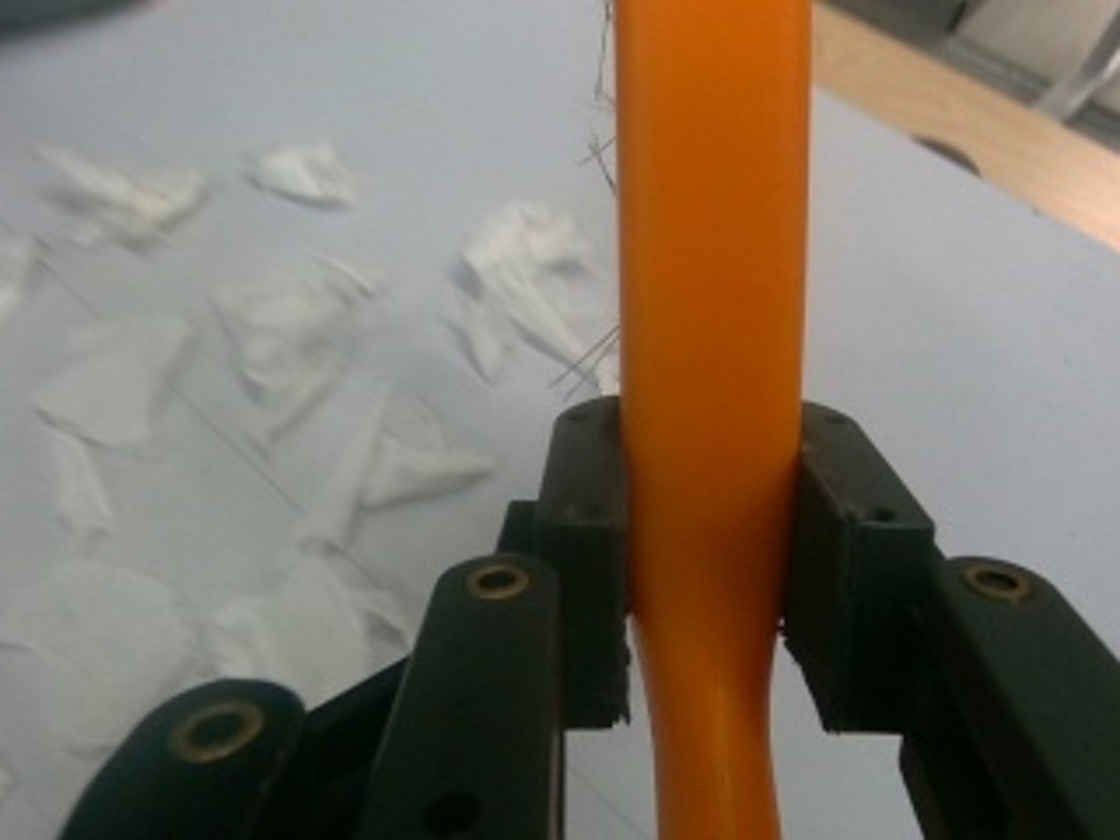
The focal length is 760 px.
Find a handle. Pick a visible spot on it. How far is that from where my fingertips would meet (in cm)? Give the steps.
Where the fingertips would meet: pixel (692, 463), depth ~ 11.2 cm
Handle: pixel (712, 264), depth ~ 8.3 cm
Forward = object depth - fingertip depth = 8.3 - 11.2 = -2.9 cm
Right of the fingertips ~ 0.0 cm
Down from the fingertips ~ -2.3 cm
Straight-line distance = sqrt(forward**2 + right**2 + down**2) = sqrt((-2.9)**2 + 0.0**2 + (-2.3)**2) = 3.7 cm
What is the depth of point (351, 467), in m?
0.238
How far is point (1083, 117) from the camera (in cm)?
142.0
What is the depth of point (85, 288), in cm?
26.8
